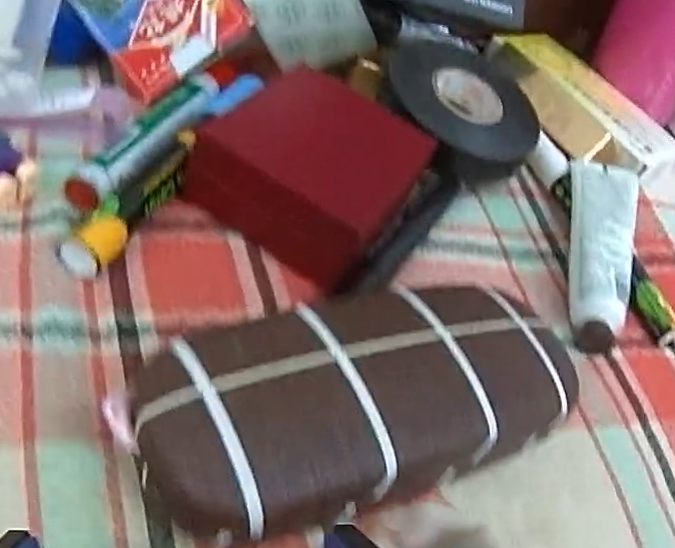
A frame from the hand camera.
Between pixel column 552, row 118 and pixel column 42, row 143, the object deeper in the scene is pixel column 552, row 118.
Between pixel column 153, row 477 and pixel column 31, row 368, the distance is 5.8 cm.
The distance from the camera to pixel column 278, row 5 is 31.0 cm.
Out of pixel column 153, row 477 and pixel column 519, row 77, the one further from the camera is pixel column 519, row 77.
Measured in 3D, the distance from pixel column 278, row 5 to pixel column 42, row 143 is 11.7 cm.
Pixel column 31, row 368 lies at roughly 20.8 cm from the camera.
In camera coordinates, pixel column 306, row 37 has a depth of 32.3 cm.
